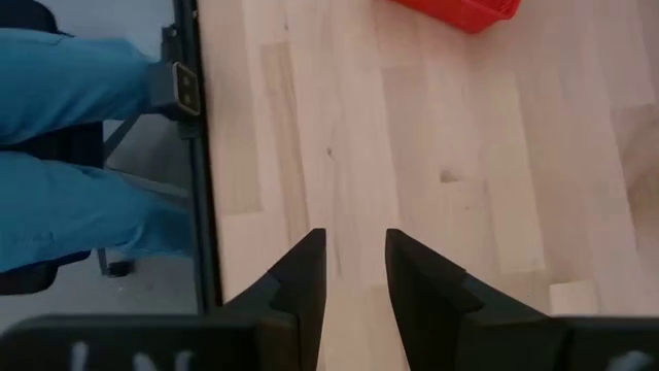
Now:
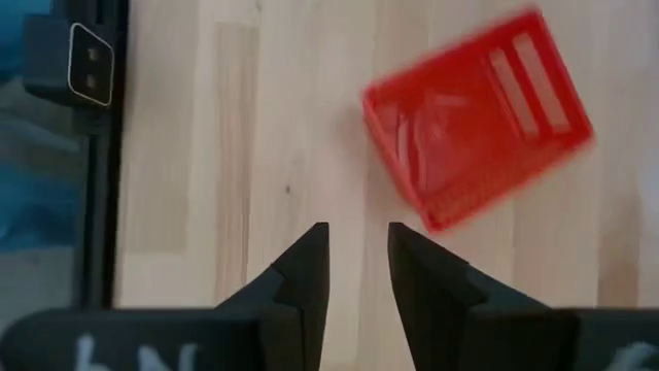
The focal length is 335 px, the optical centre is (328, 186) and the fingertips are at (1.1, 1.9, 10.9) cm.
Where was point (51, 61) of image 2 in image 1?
[165, 88]
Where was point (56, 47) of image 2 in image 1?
[166, 79]
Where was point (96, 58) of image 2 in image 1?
[188, 83]
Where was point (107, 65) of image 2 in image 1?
[194, 87]
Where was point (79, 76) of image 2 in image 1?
[181, 95]
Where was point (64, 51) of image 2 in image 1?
[171, 80]
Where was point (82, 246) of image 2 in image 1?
[194, 225]
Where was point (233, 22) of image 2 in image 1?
[271, 43]
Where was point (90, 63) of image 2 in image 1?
[185, 87]
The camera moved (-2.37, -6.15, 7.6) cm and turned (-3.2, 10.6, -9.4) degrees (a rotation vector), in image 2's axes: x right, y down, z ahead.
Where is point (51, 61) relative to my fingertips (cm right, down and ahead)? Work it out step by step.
In image 1: (165, 88)
Lens distortion: small
Without the rotation = (165, 88) rotated by (3.2, -10.6, 9.4) degrees = (99, 20)
Shift in x = 99 − 51 = 48 px
Pixels from centre = 99 − 328 = -229 px
Depth = (focal length × move right − pixels from centre × move ahead) ÷ shift = (335 × (-2.37) − (-229) × 7.6) ÷ 48 = (-793.95 − (-1740.4)) ÷ 48 = 946.45 ÷ 48 = 19.7 cm
Right of the camera ≈ -16.5 cm
Down from the camera ≈ -7.4 cm
Offset = (right, down, depth) − fingertips = (-16.5, -7.4, 19.7) − (1.1, 1.9, 10.9) = (-17.6, -9.3, 8.8) cm
Between the fingers? no
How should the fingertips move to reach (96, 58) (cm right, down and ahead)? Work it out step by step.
In image 1: (188, 83)
Lens distortion: small
Without the rotation = (188, 83) rotated by (3.2, -10.6, 9.4) degrees = (128, 21)
Shift in y = 21 − 58 = -37 px
Pixels from centre = 21 − 186 = -165 px
Depth = (focal length × move down − pixels from centre × move ahead) ÷ shift = (335 × (-6.15) − (-165) × 7.6) ÷ (-37) = (-2060.25 − (-1254)) ÷ (-37) = -806.25 ÷ (-37) = 21.8 cm
Right of the camera ≈ -15.3 cm
Down from the camera ≈ -8.5 cm
Offset = (right, down, depth) − fingertips = (-15.3, -8.5, 21.8) − (1.1, 1.9, 10.9) = (-16.4, -10.4, 10.9) cm
Between the fingers? no
